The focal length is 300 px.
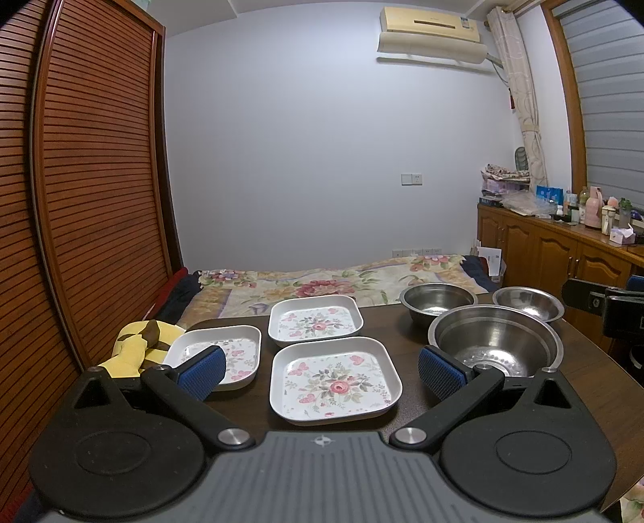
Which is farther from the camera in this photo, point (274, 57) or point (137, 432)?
point (274, 57)

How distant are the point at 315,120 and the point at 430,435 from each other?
2296 millimetres

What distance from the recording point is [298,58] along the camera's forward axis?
182.9cm

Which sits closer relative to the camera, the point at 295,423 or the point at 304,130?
the point at 295,423

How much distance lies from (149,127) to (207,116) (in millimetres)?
1093

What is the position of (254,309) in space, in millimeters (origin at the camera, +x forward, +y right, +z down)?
(1184, -286, 121)

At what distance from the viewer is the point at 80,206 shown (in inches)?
26.64

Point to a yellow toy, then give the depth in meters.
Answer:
(138, 348), 0.543 meters

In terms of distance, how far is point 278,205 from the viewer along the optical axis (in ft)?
7.264

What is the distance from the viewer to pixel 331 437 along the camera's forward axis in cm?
6.0

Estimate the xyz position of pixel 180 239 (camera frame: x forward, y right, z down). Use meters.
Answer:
(2.288, -1.215, -0.329)

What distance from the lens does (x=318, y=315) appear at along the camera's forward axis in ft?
1.744

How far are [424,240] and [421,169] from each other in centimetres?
57.5

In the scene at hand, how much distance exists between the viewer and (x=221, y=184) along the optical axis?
7.046 feet

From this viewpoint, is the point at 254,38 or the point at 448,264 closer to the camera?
the point at 448,264

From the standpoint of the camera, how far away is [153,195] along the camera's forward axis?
45.33 inches

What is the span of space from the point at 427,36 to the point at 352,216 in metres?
1.608

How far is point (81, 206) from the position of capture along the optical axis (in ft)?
2.236

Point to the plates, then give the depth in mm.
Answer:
[334,380], 360 mm
